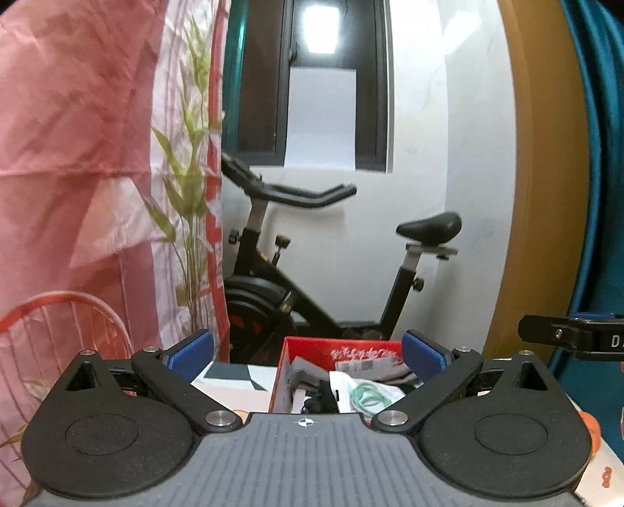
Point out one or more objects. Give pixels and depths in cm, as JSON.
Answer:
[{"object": "pink curtain", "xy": [77, 156], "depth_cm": 27.8}, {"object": "red box", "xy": [343, 353], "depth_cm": 55.9}]

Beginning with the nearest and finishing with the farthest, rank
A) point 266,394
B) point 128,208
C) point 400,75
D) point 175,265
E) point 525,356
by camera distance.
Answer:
point 525,356, point 128,208, point 266,394, point 175,265, point 400,75

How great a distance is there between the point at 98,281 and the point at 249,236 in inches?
26.52

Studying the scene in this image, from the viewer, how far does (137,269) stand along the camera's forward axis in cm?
46.6

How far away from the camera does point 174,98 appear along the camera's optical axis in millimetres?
508

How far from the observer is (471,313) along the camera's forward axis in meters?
0.94

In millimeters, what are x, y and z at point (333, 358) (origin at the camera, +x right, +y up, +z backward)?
(54, -192, -563)

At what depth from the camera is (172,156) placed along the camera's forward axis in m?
0.55

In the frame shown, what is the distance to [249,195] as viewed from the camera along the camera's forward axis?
792 millimetres

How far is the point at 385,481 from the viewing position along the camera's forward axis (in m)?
0.04

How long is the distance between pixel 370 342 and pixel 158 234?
0.48 m

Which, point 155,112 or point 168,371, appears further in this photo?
point 155,112

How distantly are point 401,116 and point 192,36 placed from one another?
0.94m

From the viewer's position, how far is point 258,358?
3.598ft

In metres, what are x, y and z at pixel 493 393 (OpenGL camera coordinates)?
(0.050, -0.035, -0.061)

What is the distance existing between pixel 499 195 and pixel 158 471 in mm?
1014

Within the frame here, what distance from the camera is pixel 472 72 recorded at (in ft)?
2.70

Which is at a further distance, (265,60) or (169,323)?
(265,60)
